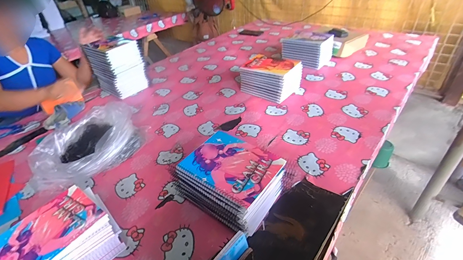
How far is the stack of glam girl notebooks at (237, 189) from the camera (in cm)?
56.9
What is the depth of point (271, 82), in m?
0.913
